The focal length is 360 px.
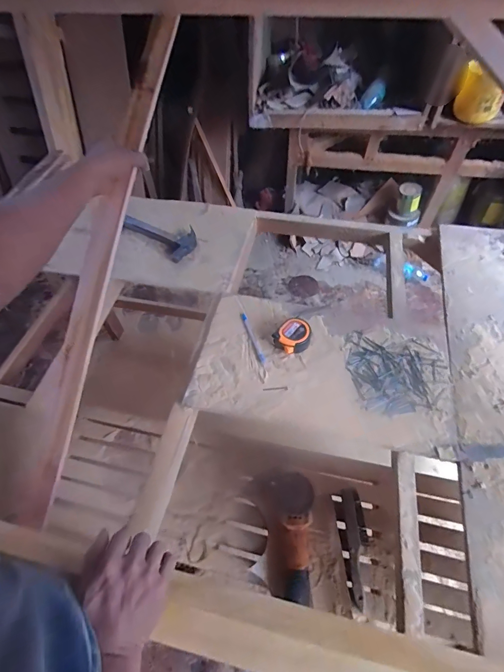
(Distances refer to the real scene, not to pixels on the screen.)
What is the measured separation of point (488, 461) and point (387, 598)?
1.348ft

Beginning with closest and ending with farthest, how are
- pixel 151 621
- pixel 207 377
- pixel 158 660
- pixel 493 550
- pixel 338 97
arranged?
pixel 151 621
pixel 493 550
pixel 207 377
pixel 158 660
pixel 338 97

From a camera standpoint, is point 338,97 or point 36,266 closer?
point 36,266

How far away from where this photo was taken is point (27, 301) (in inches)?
78.17

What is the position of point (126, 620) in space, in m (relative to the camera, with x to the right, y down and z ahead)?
(-0.138, 0.313, 0.391)

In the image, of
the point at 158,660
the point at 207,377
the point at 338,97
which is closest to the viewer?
the point at 207,377

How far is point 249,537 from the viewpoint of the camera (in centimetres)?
88.8

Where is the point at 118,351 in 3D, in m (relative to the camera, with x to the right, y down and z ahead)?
(-0.700, 0.079, 1.856)

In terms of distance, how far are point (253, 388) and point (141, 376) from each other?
4.251 ft

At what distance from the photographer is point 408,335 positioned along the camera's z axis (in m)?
0.781

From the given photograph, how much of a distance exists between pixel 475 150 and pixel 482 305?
1.226m

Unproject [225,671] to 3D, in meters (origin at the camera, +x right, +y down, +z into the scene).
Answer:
(-0.079, 1.009, 1.069)

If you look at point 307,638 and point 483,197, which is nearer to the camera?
point 307,638

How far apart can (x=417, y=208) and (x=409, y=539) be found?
1.789m

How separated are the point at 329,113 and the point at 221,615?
173.5 centimetres

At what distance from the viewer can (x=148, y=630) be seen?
0.391m

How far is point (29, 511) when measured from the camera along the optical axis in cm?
54.8

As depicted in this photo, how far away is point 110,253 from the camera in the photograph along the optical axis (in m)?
0.613

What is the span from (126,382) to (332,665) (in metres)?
1.668

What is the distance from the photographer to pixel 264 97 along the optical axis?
1549mm

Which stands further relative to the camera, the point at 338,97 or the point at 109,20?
the point at 338,97

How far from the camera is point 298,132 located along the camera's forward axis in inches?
65.26

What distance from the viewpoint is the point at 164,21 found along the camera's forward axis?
639 millimetres
